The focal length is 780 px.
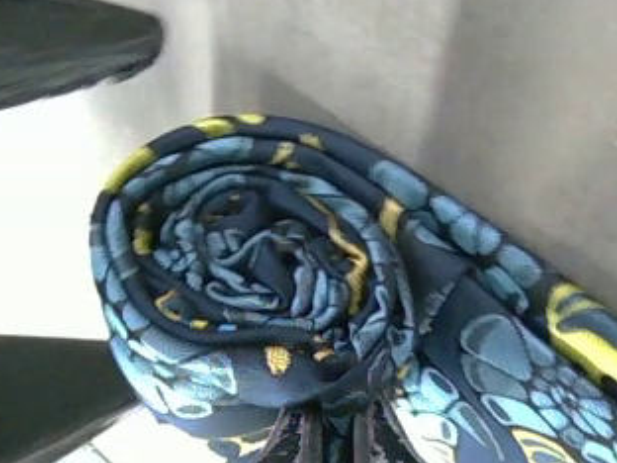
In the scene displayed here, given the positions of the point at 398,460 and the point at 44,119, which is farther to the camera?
the point at 44,119

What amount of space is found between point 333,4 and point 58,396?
4.57 inches

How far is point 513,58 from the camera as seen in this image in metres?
0.12

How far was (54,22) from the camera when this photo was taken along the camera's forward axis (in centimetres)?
13.6

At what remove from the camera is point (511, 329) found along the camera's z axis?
0.411ft

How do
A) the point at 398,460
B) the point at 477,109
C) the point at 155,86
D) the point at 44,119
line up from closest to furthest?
the point at 398,460
the point at 477,109
the point at 155,86
the point at 44,119

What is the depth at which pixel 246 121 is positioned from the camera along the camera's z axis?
0.476 ft

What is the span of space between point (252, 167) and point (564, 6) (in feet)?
0.20

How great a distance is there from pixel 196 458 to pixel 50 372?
117 millimetres

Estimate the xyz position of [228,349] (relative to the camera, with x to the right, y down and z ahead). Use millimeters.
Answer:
(-13, 19, 126)

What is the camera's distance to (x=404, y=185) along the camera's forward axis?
5.33 inches

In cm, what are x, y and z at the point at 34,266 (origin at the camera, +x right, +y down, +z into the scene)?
(-11.0, 1.4, 32.0)

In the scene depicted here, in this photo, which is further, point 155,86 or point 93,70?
point 155,86

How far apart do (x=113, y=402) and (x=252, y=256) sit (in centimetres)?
7.5

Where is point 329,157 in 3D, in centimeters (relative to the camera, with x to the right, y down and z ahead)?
(0.4, -1.3, 14.1)

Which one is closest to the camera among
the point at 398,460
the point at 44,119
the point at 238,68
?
the point at 398,460

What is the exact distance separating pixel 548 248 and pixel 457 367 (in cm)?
2.6

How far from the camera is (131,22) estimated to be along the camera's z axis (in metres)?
0.14

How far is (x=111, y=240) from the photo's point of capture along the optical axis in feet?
0.45

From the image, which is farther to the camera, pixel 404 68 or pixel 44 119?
pixel 44 119

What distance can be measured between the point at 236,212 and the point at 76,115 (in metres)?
0.10

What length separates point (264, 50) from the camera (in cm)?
15.6

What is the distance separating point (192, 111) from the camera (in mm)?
184
